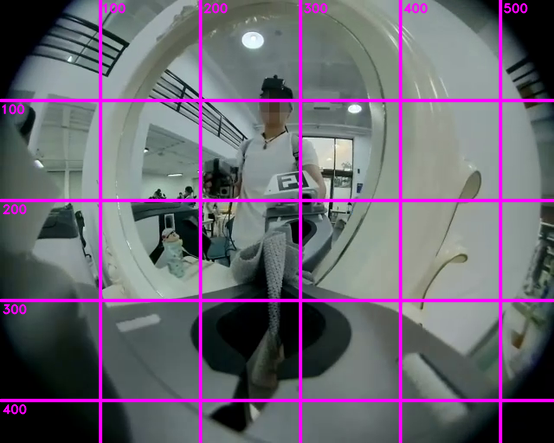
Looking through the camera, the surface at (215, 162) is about 497 millimetres away.
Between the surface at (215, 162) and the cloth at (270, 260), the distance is 546 millimetres.
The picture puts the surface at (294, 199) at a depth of 201 millimetres.
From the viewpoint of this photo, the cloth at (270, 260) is 94 millimetres away.
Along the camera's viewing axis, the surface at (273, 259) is 95 millimetres out.
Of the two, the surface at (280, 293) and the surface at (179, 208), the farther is the surface at (179, 208).
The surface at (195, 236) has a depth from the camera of 966 millimetres.
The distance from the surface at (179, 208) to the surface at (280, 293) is 1069 millimetres.
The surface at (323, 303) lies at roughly 68 millimetres from the camera.
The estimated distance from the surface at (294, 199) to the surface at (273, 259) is 125 millimetres.
